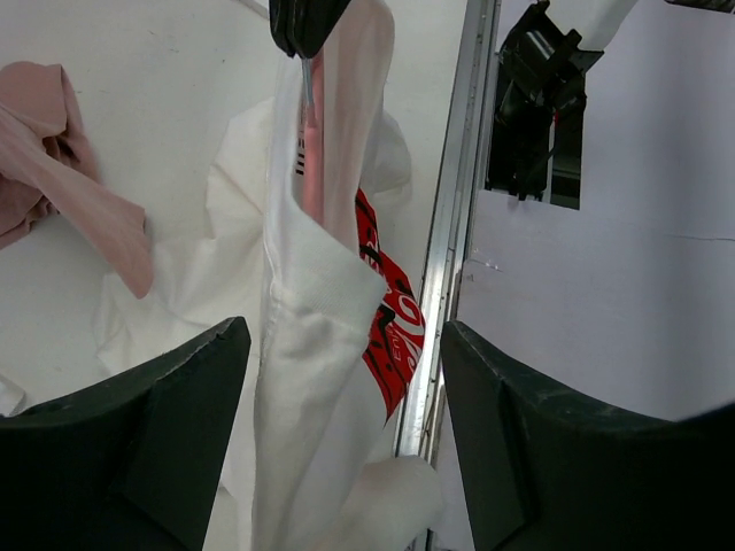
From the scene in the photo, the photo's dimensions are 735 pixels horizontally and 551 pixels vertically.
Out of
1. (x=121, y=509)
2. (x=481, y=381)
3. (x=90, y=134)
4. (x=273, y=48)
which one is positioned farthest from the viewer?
(x=273, y=48)

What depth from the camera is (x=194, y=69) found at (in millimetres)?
578

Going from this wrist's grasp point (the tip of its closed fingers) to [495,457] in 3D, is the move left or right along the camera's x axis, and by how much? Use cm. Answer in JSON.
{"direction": "right", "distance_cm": 3.2}

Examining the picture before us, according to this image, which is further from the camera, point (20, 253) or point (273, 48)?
point (273, 48)

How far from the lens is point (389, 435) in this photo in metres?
0.444

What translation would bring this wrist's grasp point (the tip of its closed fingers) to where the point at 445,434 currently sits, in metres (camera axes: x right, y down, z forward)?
(0.090, 0.136, 0.294)

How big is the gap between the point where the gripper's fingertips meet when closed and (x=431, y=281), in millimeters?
357

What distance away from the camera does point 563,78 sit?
437 millimetres

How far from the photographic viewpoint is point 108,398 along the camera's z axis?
0.083 m

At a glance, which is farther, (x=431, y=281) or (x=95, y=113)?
(x=95, y=113)

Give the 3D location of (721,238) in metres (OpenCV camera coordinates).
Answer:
(0.426, -0.049, 0.523)

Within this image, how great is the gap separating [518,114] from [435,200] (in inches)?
5.44

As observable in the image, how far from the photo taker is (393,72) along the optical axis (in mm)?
580

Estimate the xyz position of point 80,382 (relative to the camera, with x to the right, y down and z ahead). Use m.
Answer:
(-0.282, 0.105, 0.453)

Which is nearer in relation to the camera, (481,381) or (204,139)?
(481,381)

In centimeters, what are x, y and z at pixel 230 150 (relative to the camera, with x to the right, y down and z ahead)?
(-14.3, -14.3, 49.9)

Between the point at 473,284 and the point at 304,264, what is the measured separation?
375 mm

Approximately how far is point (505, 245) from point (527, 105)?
15.8 centimetres

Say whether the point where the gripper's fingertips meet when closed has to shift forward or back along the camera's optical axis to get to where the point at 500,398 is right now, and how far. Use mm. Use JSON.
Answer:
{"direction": "back", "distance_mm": 64}

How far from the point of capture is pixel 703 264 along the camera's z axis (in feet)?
1.679

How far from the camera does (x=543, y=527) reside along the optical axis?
7.0 cm

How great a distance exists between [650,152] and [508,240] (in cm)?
23.0

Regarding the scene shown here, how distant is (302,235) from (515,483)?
97mm

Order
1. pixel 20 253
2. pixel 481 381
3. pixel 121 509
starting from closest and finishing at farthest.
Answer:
pixel 121 509
pixel 481 381
pixel 20 253

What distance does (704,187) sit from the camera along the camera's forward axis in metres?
0.542

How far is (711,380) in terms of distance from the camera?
47.1 centimetres

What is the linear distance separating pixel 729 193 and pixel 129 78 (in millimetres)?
760
